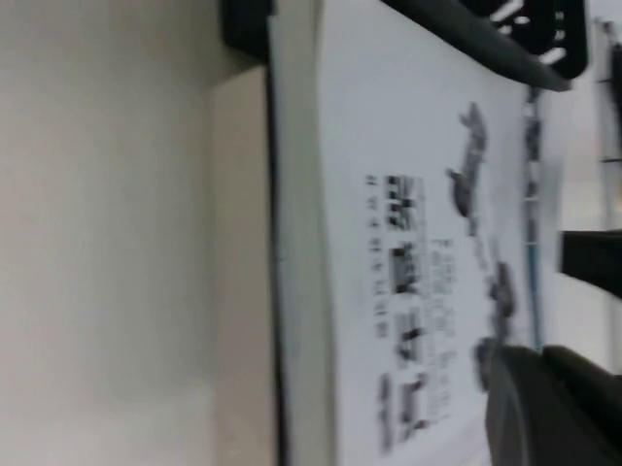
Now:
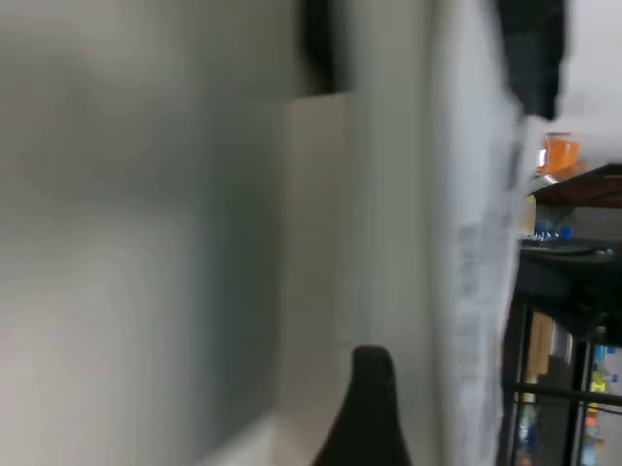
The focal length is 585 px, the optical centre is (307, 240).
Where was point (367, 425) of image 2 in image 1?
on the gripper
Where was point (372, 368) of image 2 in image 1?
on the gripper
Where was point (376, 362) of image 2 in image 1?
on the gripper
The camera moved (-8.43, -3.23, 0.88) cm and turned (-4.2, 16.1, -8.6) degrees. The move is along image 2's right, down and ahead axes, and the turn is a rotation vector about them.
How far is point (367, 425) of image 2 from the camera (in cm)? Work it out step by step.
In image 1: it moves with the camera, so can't triangulate
Depth ≈ 8.0 cm
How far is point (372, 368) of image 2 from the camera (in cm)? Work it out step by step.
In image 1: it moves with the camera, so can't triangulate
Depth ≈ 9.8 cm
